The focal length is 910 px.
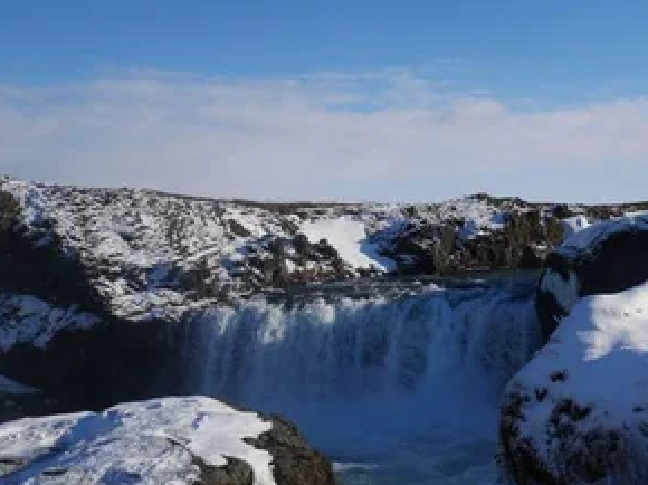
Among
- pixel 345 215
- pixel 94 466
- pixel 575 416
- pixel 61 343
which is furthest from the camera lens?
pixel 345 215

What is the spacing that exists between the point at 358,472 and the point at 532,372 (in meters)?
7.92

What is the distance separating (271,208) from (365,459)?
93.7 feet

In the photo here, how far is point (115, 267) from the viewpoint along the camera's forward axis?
39.2 metres

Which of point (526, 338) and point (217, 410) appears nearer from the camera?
point (217, 410)

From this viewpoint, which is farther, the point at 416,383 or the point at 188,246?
the point at 188,246

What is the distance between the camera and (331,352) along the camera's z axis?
32053 mm

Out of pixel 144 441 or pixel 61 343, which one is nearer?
pixel 144 441

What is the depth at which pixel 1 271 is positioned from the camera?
40.4 meters

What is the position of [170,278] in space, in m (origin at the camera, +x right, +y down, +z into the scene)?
(-6.22, 1.45, 38.94)

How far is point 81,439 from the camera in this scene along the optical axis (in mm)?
9630

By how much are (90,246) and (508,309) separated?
18669mm

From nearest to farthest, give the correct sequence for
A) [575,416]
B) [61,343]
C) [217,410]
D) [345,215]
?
[217,410], [575,416], [61,343], [345,215]

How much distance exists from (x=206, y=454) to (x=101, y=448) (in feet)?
3.45

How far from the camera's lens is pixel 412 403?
29.7 metres

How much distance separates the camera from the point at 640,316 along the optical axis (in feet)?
55.3

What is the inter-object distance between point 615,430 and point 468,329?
16212mm

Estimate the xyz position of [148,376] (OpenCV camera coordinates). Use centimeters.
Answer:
(-665, 515, 3662)

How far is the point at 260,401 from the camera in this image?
3269 centimetres

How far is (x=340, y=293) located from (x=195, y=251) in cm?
860

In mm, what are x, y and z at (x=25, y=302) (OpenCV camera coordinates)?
(-12030, 2418, 39337)

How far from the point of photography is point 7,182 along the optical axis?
1701 inches

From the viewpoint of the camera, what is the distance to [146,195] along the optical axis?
4659 centimetres
